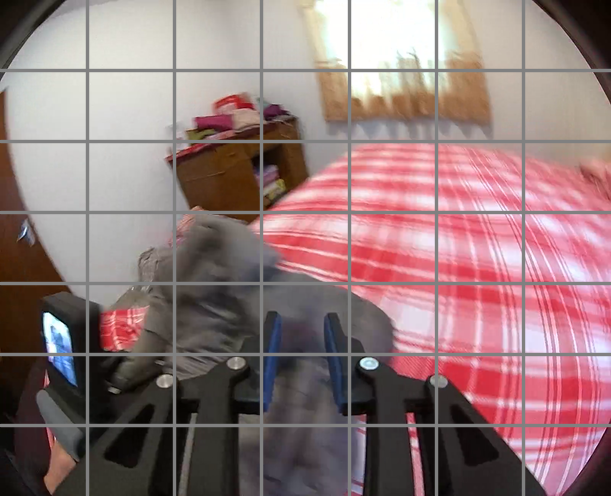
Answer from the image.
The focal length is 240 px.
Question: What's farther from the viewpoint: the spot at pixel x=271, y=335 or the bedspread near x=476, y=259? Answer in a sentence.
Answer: Ranking the spot at pixel x=271, y=335 and the bedspread near x=476, y=259 by depth, the farther comes out as the bedspread near x=476, y=259.

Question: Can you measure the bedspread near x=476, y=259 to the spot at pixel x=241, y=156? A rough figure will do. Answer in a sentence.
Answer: The actual distance between the bedspread near x=476, y=259 and the spot at pixel x=241, y=156 is close to 64 inches.

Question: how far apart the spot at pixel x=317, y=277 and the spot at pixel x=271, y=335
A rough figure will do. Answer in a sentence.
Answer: Taking depth into account, the spot at pixel x=317, y=277 and the spot at pixel x=271, y=335 are 9 inches apart.

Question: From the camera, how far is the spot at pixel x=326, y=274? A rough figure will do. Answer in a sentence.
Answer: The range from the camera to the spot at pixel x=326, y=274 is 13 inches.

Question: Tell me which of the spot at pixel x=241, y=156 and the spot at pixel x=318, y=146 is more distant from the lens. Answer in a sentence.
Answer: For the spot at pixel x=241, y=156 versus the spot at pixel x=318, y=146, the deeper object is the spot at pixel x=318, y=146.

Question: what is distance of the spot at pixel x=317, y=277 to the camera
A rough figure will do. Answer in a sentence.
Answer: Seen from the camera, the spot at pixel x=317, y=277 lies at a depth of 13 inches.

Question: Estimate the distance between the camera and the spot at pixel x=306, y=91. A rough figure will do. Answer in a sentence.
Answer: The distance from the camera to the spot at pixel x=306, y=91 is 71 inches.

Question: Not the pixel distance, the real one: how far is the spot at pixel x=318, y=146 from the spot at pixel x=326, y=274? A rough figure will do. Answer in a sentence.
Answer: The direct distance between the spot at pixel x=318, y=146 and the spot at pixel x=326, y=274 works out to 86 inches.

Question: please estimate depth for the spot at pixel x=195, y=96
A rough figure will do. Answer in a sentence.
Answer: The camera's distance to the spot at pixel x=195, y=96 comes out to 62 inches.

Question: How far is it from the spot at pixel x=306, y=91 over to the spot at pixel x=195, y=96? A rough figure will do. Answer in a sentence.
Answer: The estimated distance from the spot at pixel x=195, y=96 to the spot at pixel x=306, y=91 is 41 inches.

